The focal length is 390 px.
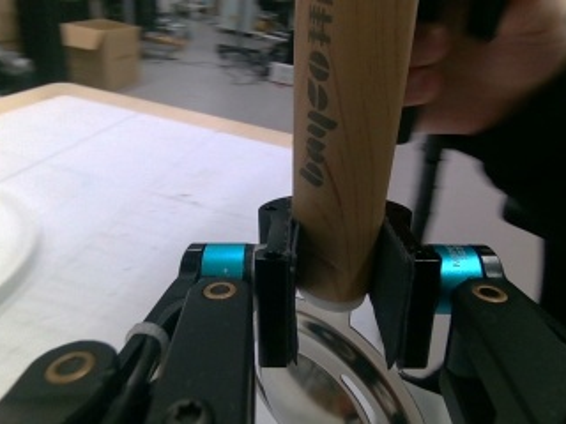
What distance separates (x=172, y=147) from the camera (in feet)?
1.624

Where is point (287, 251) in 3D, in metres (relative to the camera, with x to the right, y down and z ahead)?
(0.001, 0.008, 0.080)

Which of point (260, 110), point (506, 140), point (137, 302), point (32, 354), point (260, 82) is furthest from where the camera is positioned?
point (260, 82)

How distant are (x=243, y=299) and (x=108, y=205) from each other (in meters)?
0.341

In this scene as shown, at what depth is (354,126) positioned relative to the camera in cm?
7.9

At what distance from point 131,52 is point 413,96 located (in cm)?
290.3

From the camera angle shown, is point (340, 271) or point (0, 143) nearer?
point (340, 271)

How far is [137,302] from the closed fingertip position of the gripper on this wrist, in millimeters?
208

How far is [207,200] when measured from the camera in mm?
403

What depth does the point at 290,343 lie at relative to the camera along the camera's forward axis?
0.083 m

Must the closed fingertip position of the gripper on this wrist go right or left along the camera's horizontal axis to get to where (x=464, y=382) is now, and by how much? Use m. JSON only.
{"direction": "right", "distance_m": 0.022}

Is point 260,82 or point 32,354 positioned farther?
point 260,82

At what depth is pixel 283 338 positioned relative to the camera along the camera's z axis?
82mm

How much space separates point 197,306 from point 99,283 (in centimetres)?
25.4

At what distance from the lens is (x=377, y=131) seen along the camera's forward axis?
7.9cm

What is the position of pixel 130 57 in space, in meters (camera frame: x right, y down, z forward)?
(-1.041, -1.057, 2.636)

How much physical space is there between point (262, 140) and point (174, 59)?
10.881 feet

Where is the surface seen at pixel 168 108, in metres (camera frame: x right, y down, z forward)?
(-0.181, -0.165, 0.615)

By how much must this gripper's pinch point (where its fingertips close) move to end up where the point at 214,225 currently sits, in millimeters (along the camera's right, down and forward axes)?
(-77, 5, 255)

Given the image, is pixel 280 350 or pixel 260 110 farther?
pixel 260 110

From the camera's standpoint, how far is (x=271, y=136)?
0.583 metres

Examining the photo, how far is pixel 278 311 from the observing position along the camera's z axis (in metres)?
0.080

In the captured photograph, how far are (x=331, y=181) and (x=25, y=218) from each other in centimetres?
32.6

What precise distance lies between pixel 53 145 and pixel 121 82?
2405 millimetres

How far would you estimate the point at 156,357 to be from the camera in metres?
0.065

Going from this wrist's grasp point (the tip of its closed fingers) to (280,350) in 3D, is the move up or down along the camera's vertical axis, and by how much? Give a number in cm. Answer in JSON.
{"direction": "down", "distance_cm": 2.3}

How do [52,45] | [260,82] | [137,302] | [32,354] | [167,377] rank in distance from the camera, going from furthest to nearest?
1. [260,82]
2. [52,45]
3. [137,302]
4. [32,354]
5. [167,377]
